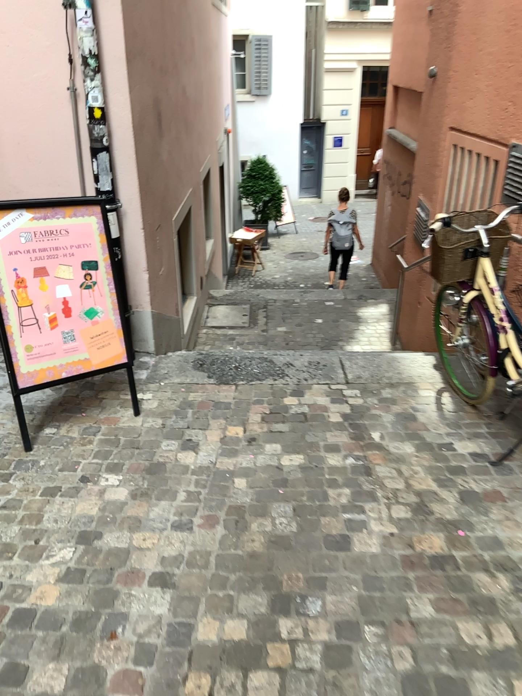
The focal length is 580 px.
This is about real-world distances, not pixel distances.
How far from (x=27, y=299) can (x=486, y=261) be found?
2.19 metres

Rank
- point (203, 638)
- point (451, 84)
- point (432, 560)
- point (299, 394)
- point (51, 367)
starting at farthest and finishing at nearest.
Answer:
point (451, 84), point (299, 394), point (51, 367), point (432, 560), point (203, 638)

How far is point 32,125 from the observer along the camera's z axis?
3.25 meters

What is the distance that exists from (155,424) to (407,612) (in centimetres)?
162

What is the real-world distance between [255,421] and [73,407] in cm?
100

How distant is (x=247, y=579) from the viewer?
2.00 meters

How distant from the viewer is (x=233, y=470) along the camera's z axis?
8.69 feet

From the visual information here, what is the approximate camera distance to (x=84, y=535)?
2.19 meters

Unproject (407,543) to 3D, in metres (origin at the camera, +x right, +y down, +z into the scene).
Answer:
(0.55, 0.76, 2.16)

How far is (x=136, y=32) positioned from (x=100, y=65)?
467 millimetres

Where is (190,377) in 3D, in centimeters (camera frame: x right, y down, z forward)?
(-43, 23, 363)

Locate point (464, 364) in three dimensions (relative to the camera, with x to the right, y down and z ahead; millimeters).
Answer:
(1220, 142, 3461)

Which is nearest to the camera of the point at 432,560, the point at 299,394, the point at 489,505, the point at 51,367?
the point at 432,560

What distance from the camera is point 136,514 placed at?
2.33 meters

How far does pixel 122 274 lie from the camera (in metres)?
3.27

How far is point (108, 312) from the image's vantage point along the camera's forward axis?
3029mm

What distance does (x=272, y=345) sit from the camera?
4.54m

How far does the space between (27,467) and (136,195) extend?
5.47 feet

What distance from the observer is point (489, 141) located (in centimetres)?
372

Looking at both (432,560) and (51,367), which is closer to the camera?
(432,560)

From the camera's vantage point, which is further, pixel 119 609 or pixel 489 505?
pixel 489 505

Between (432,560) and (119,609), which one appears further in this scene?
(432,560)

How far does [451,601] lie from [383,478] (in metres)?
0.71
